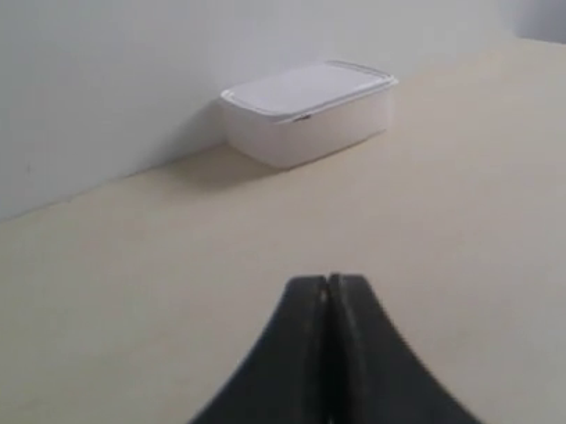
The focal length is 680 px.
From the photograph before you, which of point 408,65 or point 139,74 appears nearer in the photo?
point 139,74

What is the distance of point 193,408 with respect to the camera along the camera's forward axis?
16.96 inches

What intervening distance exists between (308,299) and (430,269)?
43.9cm

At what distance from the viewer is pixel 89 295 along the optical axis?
55.6cm

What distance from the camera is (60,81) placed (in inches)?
26.70

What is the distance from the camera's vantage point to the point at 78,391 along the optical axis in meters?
0.458

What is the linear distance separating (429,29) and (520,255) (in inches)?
20.65

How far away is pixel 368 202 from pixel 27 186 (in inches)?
13.35

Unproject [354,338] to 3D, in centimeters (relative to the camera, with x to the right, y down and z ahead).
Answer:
(1.0, 1.7, 9.4)

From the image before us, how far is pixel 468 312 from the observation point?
1.565 feet

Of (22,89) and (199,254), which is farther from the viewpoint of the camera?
(22,89)

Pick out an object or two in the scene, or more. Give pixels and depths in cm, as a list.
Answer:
- container (307, 112): 71.1 cm

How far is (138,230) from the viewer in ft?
2.111

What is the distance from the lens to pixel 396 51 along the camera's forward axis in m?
0.937

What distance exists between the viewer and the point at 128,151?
2.453 feet

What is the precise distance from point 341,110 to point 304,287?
0.644 metres

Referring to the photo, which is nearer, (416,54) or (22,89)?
(22,89)

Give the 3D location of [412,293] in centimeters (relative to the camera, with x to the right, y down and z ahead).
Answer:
(9.5, 5.9, 50.5)
